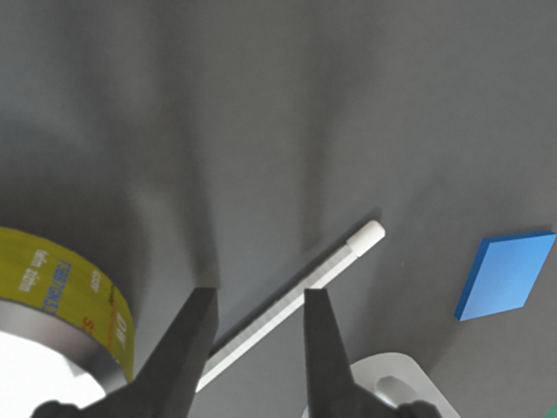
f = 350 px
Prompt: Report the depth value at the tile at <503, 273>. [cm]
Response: 17.4 cm

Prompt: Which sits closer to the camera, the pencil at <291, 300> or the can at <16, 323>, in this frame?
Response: the can

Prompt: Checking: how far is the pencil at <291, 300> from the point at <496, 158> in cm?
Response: 10.4 cm

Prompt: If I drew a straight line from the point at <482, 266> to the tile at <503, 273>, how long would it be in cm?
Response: 1.9 cm

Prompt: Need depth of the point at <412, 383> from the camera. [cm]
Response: 16.2 cm

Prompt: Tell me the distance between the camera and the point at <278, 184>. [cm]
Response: 11.6 cm

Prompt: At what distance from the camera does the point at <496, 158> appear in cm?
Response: 14.3 cm

